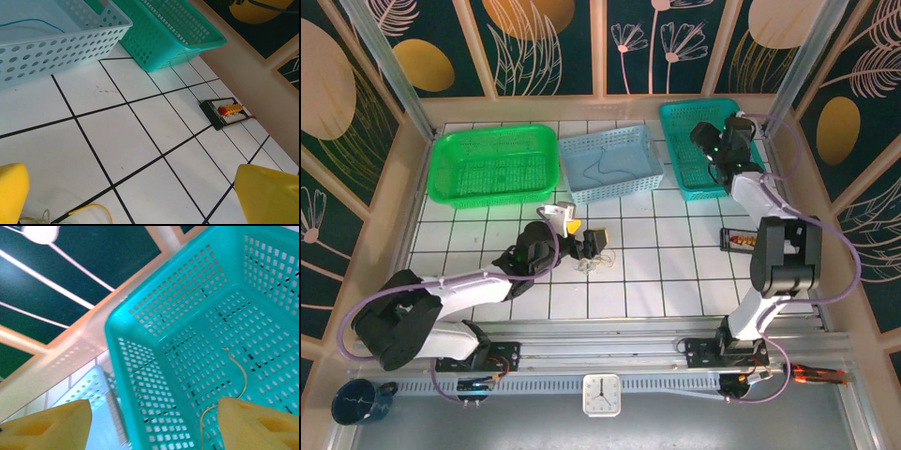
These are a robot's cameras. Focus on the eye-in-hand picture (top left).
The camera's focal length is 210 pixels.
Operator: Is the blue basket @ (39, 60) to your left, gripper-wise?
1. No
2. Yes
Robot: 2. Yes
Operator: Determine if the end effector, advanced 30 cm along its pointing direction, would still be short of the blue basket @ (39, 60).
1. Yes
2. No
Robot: 2. No
